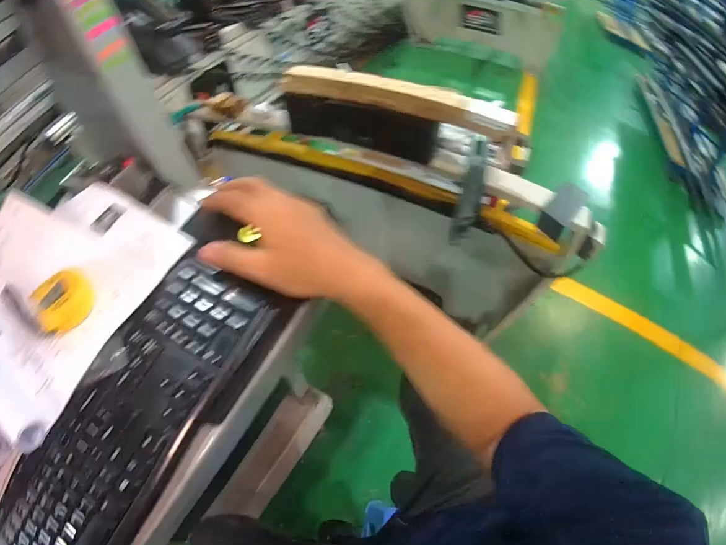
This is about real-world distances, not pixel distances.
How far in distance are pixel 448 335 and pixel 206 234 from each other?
26.2 centimetres

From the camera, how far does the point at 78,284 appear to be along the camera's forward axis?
305 mm

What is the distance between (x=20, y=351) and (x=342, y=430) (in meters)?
1.153

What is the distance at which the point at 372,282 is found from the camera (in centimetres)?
33.3

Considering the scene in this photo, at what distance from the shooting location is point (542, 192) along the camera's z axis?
3.090ft

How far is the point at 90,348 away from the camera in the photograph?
0.961ft

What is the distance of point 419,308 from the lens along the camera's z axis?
0.336 metres

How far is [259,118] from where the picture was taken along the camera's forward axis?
1.146 m

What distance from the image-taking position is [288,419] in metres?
1.156

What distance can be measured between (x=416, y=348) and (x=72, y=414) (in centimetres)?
32.6

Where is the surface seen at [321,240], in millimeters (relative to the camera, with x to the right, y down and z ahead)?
(-36, -28, 339)

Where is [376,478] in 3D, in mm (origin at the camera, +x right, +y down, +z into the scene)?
(76, 744, 1258)

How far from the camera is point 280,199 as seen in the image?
13.62 inches

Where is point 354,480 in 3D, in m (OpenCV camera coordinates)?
(-0.004, 0.727, 1.206)

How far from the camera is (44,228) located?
338mm
